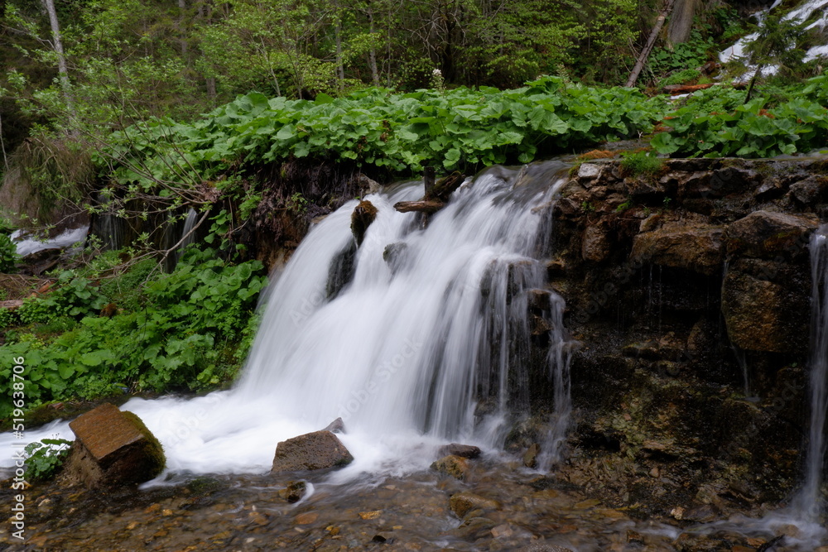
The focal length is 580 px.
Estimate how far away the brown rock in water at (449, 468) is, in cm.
369.9
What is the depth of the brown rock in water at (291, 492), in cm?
355.7
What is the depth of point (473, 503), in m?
3.20
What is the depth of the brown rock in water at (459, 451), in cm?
385.4
